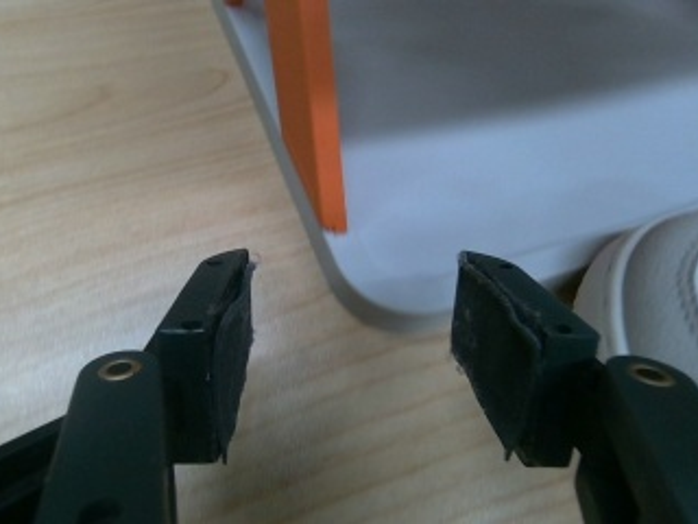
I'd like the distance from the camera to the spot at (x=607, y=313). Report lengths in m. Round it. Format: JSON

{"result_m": 0.12}

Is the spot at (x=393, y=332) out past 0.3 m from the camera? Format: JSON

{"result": false}

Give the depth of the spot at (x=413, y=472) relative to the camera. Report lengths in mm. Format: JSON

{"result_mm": 113}

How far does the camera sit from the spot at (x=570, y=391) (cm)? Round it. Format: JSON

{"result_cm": 7}

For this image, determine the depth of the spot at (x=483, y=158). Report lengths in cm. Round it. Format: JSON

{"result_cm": 16}

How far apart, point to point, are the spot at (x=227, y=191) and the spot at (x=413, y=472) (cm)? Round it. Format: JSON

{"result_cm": 9}

